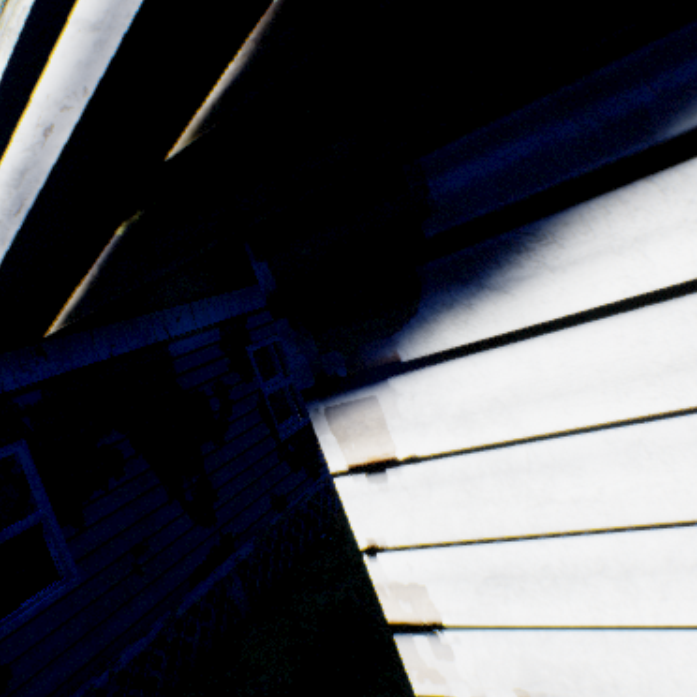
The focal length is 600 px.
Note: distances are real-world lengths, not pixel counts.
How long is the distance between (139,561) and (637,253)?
6.65 meters

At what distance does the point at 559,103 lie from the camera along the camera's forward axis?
1252mm

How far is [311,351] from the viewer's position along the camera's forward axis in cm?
164

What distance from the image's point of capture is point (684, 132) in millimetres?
1182

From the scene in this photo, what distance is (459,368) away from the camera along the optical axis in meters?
1.47

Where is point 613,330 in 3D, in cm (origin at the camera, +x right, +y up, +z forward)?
(53, 4, 131)

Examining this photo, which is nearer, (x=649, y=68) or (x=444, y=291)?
(x=649, y=68)

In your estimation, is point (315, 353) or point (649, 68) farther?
point (315, 353)

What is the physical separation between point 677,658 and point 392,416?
0.80m

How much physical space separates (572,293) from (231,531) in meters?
7.41

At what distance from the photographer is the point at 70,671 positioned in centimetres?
560

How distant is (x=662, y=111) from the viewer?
1.19 metres

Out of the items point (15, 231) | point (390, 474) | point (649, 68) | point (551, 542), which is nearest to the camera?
point (649, 68)

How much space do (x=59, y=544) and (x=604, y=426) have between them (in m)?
6.01

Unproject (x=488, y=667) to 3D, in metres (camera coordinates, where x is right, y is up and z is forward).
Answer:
(0.35, -0.84, 1.64)

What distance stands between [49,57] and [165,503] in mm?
6730

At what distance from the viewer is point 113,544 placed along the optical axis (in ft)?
20.9

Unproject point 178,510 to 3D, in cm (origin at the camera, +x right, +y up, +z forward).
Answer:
(-215, -203, 728)

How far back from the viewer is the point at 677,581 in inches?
54.4

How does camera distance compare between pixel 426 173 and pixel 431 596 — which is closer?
pixel 426 173

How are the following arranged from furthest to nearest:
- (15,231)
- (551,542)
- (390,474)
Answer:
1. (390,474)
2. (551,542)
3. (15,231)

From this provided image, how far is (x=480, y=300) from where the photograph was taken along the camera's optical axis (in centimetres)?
141

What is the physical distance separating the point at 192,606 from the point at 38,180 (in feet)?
23.1
